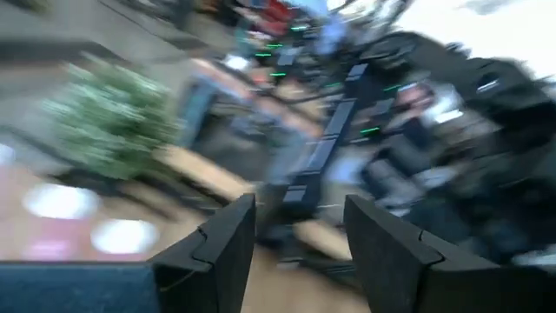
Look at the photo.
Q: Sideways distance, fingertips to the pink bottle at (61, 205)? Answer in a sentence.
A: Taken left-right from the claw, the pink bottle at (61, 205) is located 22.4 cm to the left.
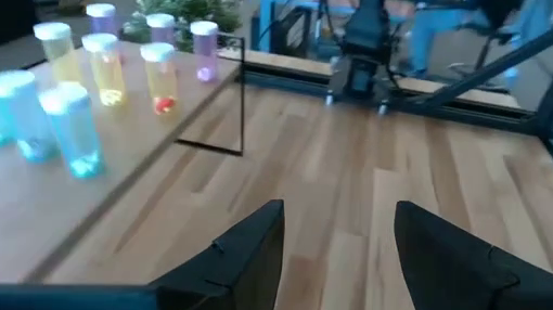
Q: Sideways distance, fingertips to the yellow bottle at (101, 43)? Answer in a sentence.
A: Taken left-right from the claw, the yellow bottle at (101, 43) is located 19.3 cm to the left.
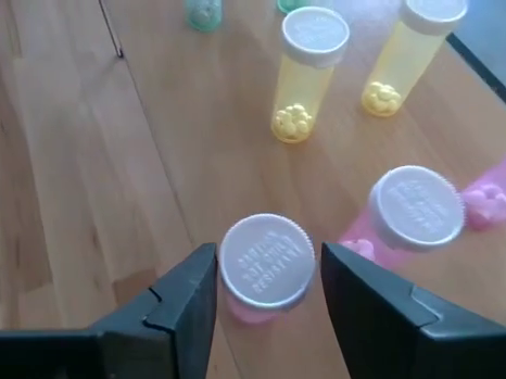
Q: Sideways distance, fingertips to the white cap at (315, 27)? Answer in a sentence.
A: Taken left-right from the claw, the white cap at (315, 27) is located 1.8 cm to the right.
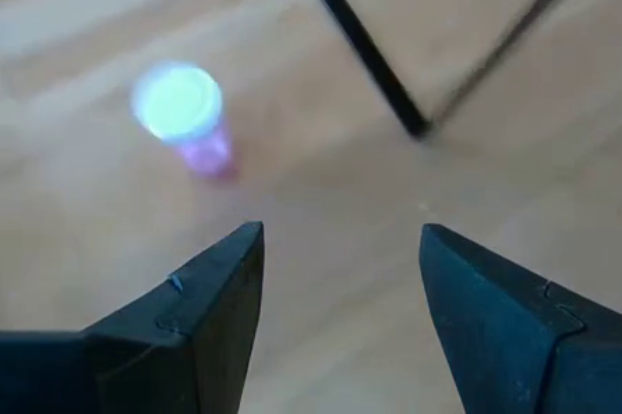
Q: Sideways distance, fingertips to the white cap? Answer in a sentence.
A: Taken left-right from the claw, the white cap is located 5.3 cm to the left.
